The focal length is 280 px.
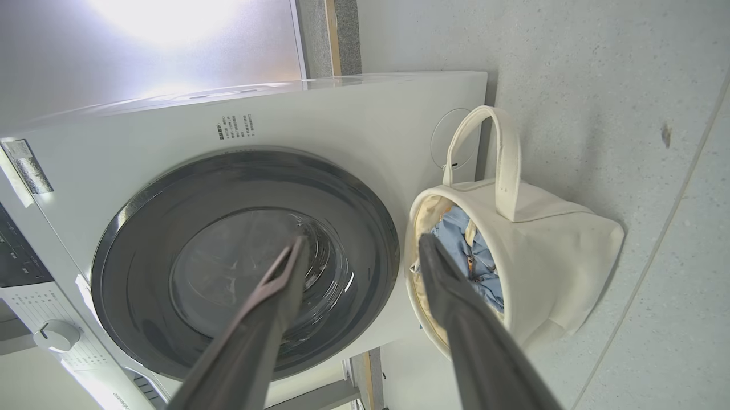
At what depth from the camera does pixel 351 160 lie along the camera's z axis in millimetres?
464

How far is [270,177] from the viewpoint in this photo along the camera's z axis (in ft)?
1.283

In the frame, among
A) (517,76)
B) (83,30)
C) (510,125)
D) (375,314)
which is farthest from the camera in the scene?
(83,30)

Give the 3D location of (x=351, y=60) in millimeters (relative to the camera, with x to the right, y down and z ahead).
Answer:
(-40, -517, 1011)

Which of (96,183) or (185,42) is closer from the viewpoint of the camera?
(96,183)

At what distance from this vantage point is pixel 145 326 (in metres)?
0.436

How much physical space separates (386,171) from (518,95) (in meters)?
0.266

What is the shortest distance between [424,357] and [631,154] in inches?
42.35

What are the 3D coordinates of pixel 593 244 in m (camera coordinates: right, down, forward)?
(0.306, 0.054, 0.362)

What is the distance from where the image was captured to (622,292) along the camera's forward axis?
1.276 feet

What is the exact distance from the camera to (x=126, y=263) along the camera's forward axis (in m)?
0.375

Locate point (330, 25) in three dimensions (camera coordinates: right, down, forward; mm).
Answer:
(-110, -607, 952)

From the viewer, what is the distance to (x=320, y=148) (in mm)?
437

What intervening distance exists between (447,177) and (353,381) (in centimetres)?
213.4

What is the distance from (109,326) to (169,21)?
1168 millimetres

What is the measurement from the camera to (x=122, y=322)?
1.344 ft

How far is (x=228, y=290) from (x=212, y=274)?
4.9 centimetres

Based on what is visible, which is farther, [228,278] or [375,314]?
[375,314]

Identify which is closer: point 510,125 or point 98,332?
point 510,125

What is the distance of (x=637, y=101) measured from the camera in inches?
12.92

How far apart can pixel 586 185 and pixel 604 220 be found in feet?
0.206

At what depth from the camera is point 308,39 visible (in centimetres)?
114.5

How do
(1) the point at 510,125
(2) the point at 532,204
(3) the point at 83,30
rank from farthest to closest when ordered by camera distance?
(3) the point at 83,30, (2) the point at 532,204, (1) the point at 510,125
